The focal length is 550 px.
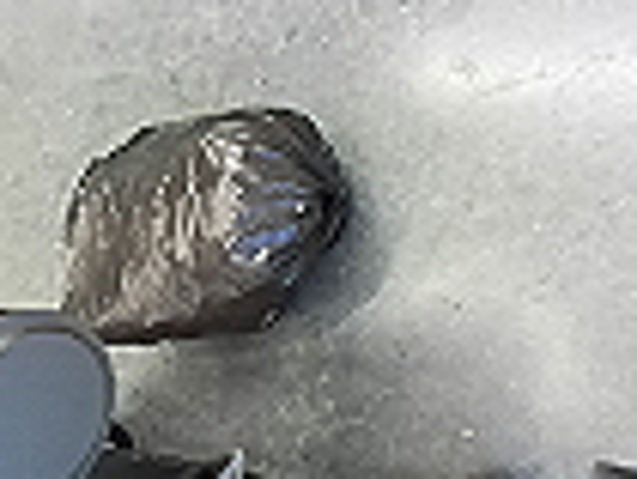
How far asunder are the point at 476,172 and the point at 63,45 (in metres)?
0.887

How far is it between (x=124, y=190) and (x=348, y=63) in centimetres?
33.3

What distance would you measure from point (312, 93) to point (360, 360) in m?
0.365

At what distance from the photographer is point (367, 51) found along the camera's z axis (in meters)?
0.718

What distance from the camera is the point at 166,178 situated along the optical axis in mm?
597

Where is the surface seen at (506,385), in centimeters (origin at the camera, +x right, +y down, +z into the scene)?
(19.9, 15.4, 57.6)

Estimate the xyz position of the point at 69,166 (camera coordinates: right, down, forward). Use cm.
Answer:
(-45.7, -13.5, 102.2)

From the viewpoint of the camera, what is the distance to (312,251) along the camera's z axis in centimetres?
58.8

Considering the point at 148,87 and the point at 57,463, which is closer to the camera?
the point at 57,463

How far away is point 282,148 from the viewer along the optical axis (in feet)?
1.897

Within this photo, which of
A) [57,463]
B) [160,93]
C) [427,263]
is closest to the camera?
[57,463]

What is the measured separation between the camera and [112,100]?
986 mm

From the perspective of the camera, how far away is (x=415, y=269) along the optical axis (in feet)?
2.110

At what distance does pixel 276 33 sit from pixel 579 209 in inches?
19.47

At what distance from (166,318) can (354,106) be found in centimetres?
35.6

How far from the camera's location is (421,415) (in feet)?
2.025

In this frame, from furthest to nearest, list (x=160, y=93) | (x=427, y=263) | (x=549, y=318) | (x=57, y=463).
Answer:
(x=160, y=93), (x=427, y=263), (x=549, y=318), (x=57, y=463)

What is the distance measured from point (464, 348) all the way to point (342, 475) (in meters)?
0.213

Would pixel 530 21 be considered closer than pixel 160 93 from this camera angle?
Yes

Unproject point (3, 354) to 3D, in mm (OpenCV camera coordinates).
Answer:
(-188, 69, 335)

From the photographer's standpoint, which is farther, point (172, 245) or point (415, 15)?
point (415, 15)

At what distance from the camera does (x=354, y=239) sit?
2.261 ft

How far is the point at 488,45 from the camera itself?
2.082 ft
